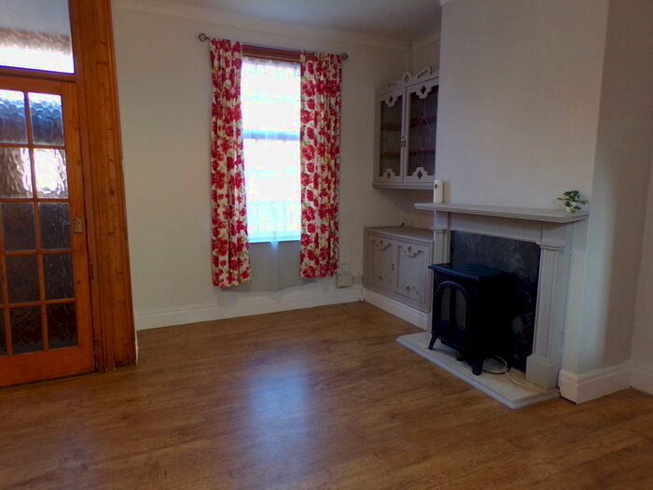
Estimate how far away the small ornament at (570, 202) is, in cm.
262.7
